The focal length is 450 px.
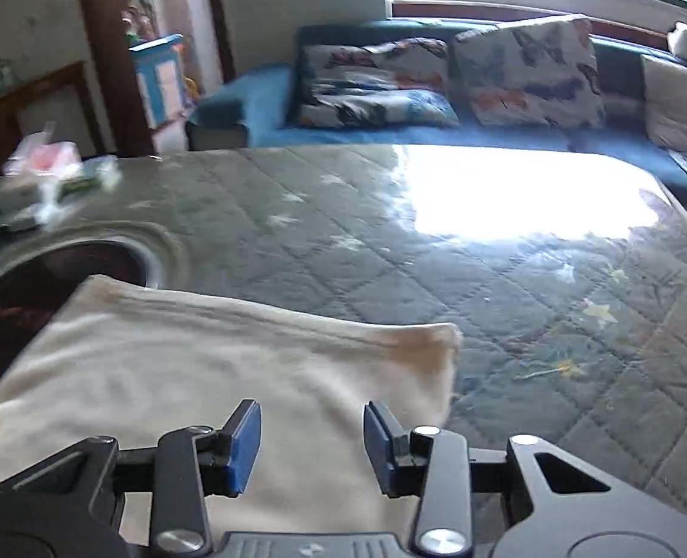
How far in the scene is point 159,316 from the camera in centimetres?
28.6

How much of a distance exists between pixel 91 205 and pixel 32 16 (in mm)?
2608

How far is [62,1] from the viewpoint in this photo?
1.830 m

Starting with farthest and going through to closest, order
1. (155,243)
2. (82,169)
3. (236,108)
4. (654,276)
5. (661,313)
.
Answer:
(236,108) > (82,169) > (155,243) > (654,276) > (661,313)

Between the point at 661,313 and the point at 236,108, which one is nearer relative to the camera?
the point at 661,313

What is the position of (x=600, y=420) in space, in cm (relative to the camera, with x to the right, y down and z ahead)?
(13.5, 7.1, 19.7)

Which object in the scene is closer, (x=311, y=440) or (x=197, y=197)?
(x=311, y=440)

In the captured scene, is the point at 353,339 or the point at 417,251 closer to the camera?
the point at 353,339

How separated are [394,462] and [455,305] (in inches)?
7.75

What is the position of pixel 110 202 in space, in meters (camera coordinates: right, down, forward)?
(-0.271, -0.093, 0.469)

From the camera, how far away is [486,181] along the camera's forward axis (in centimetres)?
42.6

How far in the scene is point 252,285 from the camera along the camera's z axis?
311mm

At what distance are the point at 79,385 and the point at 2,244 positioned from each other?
12.78 inches

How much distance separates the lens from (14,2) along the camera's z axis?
5.928 ft

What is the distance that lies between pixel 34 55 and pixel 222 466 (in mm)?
3060

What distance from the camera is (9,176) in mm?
457

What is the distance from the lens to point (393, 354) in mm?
236

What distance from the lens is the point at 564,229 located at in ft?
1.133

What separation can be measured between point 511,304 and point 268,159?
343mm

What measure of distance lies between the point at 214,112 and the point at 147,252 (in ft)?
3.674

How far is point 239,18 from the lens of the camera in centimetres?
186.5

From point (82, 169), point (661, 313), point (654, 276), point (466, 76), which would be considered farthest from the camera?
point (466, 76)

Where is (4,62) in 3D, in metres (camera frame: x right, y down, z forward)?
(-2.063, -1.400, 1.944)
